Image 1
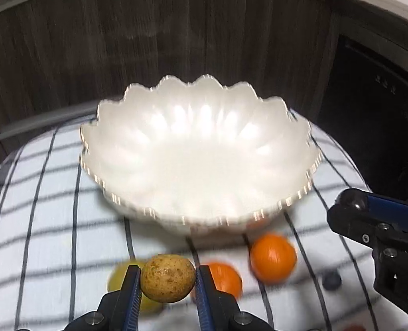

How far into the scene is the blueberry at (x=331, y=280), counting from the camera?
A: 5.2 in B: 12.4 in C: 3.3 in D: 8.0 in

D

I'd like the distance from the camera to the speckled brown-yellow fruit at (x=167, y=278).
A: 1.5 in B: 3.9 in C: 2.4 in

B

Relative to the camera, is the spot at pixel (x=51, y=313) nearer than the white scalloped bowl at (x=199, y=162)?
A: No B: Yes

B

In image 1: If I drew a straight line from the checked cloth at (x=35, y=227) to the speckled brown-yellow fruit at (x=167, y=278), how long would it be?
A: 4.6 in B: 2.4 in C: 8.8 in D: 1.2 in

C

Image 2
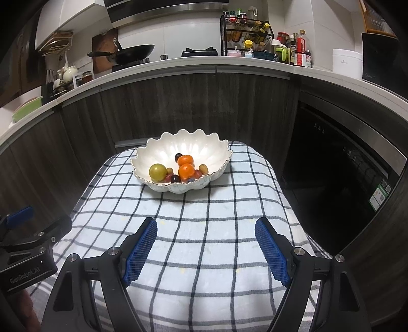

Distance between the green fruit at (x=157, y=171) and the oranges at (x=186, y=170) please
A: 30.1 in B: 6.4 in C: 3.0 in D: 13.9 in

C

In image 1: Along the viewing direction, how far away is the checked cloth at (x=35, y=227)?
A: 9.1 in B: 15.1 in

A

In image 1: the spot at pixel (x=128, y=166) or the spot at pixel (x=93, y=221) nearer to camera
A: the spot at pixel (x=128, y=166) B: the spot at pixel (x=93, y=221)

B

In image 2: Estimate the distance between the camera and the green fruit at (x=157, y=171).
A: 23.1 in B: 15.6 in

B

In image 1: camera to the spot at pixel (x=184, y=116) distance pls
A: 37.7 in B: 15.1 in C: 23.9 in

B

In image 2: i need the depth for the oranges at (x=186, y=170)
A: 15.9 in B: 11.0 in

A

